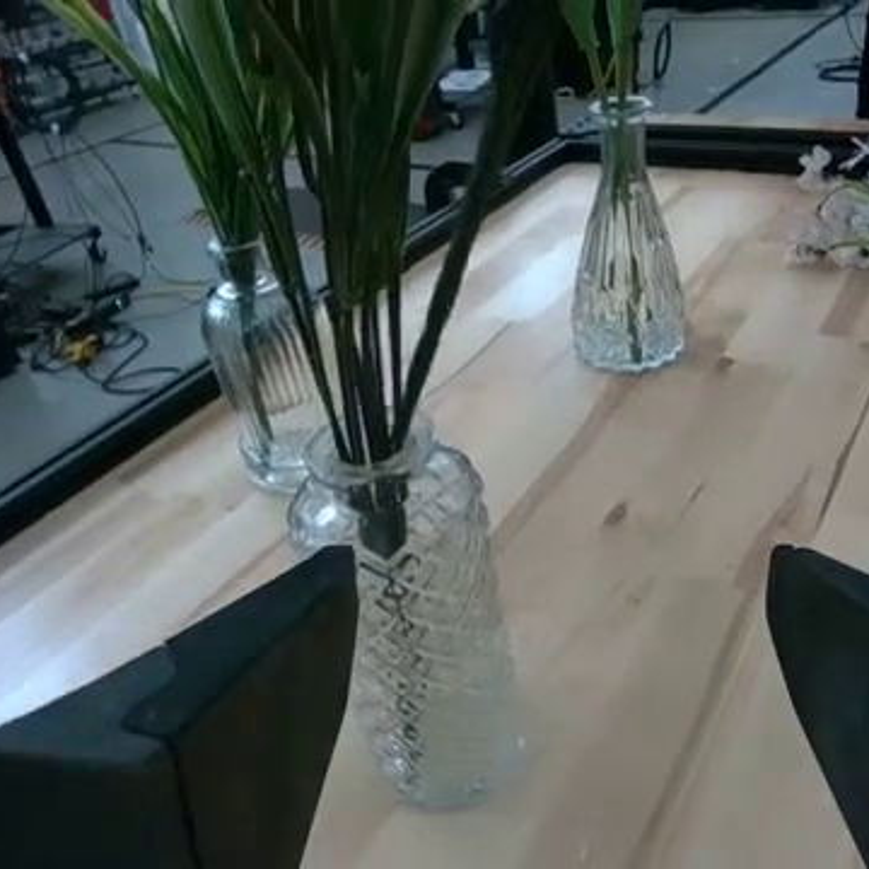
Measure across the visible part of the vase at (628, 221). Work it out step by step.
Actual span ≈ 14.9 cm
Endpoints: (628, 97), (628, 370)
Span in the image = 370 − 97 = 273 px
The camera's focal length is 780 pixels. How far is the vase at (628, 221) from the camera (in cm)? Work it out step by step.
Distance = focal length × actual span ÷ span in the image = 780 × 14.9 ÷ 273 = 42.6 cm
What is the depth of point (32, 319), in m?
2.74
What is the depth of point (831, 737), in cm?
9.0
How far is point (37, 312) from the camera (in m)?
2.83
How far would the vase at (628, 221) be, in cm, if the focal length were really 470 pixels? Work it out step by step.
Distance = focal length × actual span ÷ span in the image = 470 × 14.9 ÷ 273 = 25.7 cm
